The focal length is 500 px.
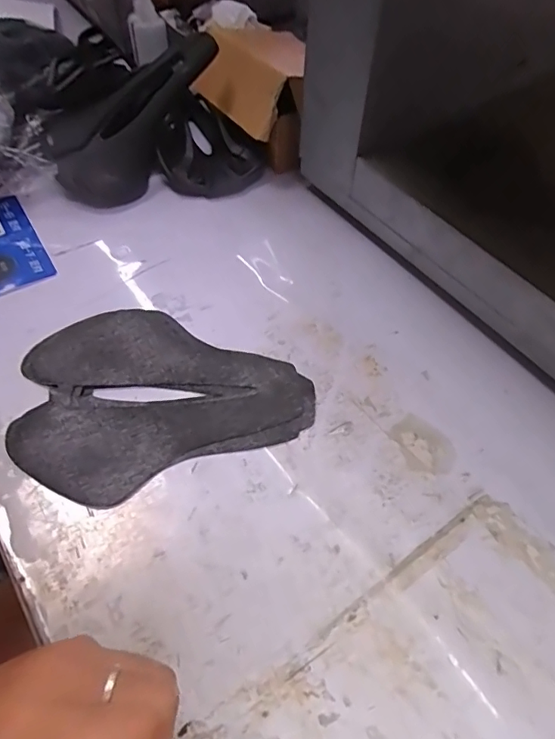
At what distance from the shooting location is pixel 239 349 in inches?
19.59

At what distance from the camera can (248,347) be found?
498mm

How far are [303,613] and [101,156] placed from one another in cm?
54.8

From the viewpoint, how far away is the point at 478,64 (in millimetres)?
558

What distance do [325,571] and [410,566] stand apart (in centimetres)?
6.5

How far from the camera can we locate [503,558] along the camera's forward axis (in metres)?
0.39

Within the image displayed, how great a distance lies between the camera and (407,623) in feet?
1.19

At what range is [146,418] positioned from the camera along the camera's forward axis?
0.44 meters

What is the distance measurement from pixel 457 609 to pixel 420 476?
104mm

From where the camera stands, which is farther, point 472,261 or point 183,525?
point 472,261

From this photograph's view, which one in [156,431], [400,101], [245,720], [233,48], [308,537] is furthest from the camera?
[233,48]

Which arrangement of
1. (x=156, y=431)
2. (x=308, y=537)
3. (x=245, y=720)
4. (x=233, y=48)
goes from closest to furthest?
(x=245, y=720)
(x=308, y=537)
(x=156, y=431)
(x=233, y=48)

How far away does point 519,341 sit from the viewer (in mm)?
462

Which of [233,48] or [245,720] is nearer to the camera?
[245,720]

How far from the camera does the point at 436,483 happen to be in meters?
0.42

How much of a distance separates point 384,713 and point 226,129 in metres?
0.62

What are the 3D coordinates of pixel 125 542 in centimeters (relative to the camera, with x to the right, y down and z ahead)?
(-11.7, 13.3, 38.9)

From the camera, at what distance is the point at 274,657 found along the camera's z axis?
1.138 ft

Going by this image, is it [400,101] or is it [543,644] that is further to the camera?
[400,101]

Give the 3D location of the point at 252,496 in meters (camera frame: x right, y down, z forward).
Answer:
(-0.020, 0.104, 0.415)

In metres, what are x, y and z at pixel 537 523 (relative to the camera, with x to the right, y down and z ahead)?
(0.210, 0.124, 0.407)

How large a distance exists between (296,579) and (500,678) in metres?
0.15

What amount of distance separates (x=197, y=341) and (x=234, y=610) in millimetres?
252
